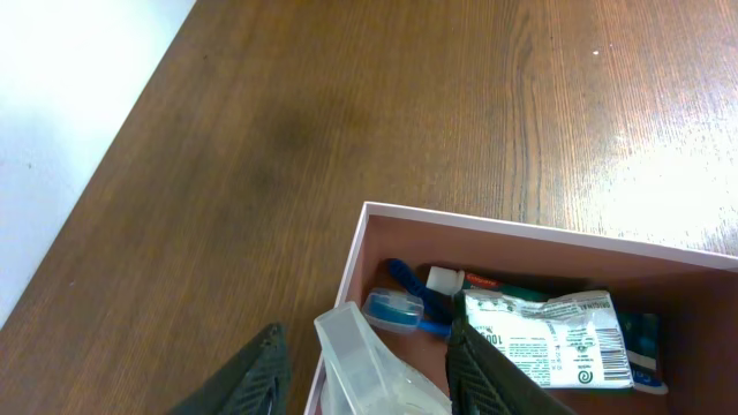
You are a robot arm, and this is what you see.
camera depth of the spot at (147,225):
333 mm
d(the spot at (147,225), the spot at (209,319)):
116 mm
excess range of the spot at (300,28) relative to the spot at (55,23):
123 mm
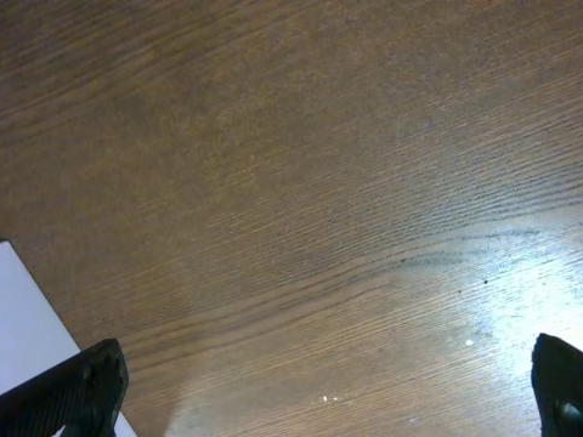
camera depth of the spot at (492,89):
214 mm
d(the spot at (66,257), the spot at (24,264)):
27 mm
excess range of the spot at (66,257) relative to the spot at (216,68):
37 mm
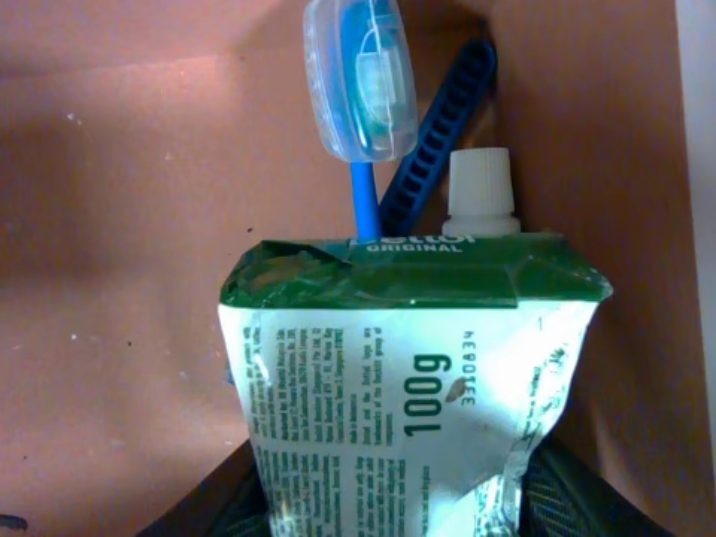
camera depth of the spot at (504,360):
64 mm
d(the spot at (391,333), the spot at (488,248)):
19 mm
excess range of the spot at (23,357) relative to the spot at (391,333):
82 mm
